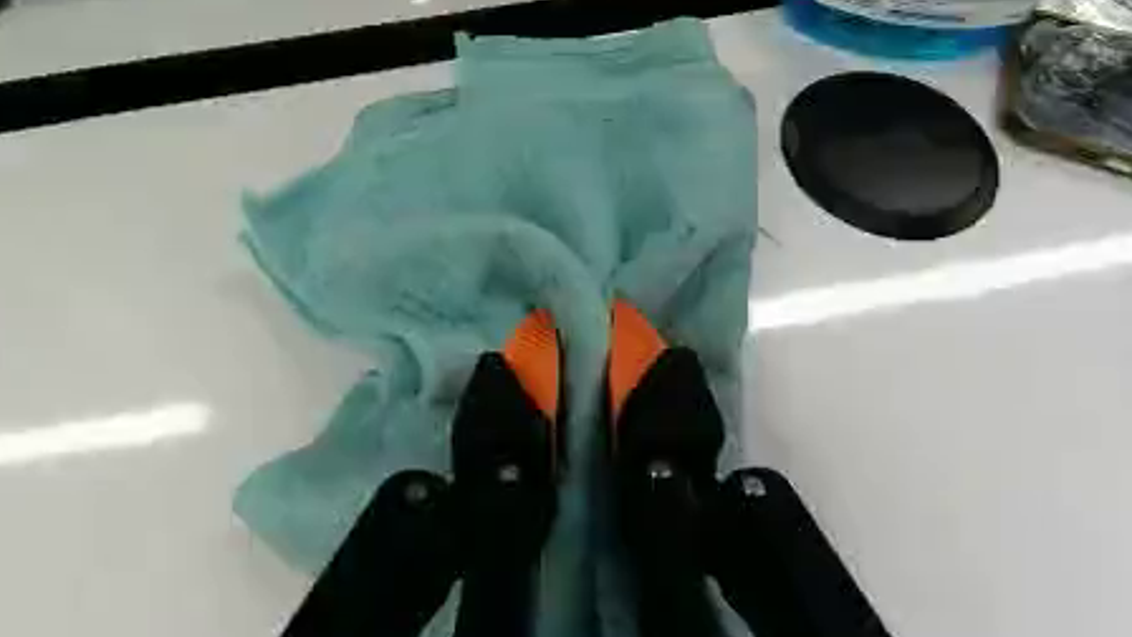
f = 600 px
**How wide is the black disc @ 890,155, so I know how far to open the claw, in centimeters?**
9.2 centimeters

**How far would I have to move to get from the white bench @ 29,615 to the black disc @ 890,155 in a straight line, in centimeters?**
33.9 centimeters

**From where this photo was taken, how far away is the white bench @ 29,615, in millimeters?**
173 millimeters

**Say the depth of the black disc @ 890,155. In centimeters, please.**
25.7 centimeters

